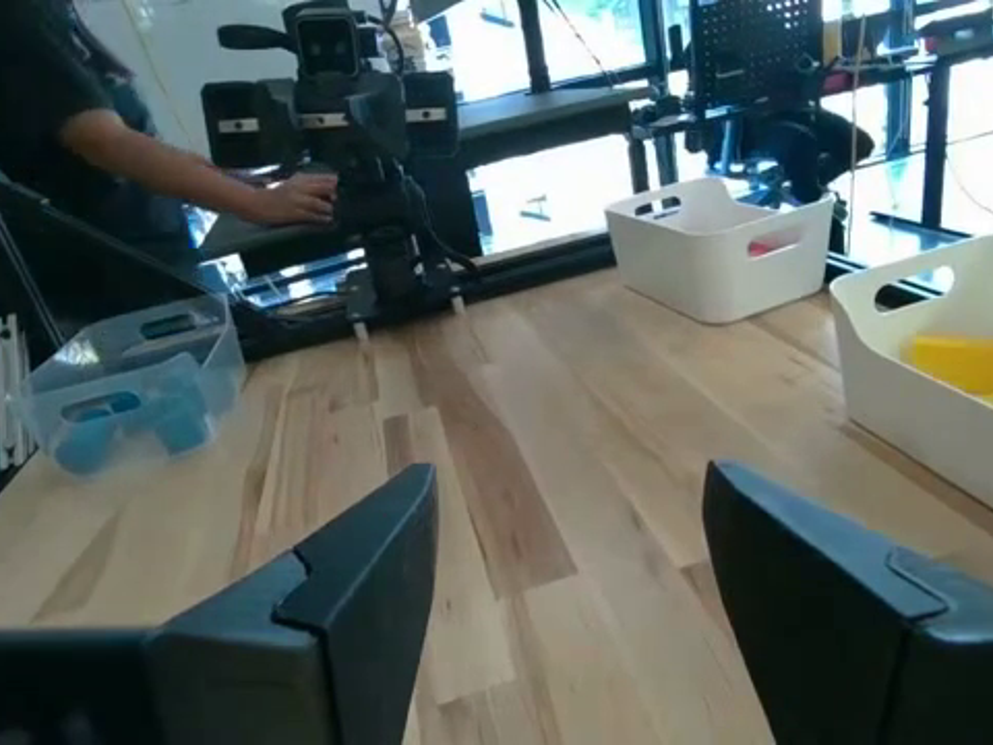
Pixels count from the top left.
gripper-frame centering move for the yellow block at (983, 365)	right by 0.260 m / down by 0.075 m
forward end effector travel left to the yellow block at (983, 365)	0.268 m
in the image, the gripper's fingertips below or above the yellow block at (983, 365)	below
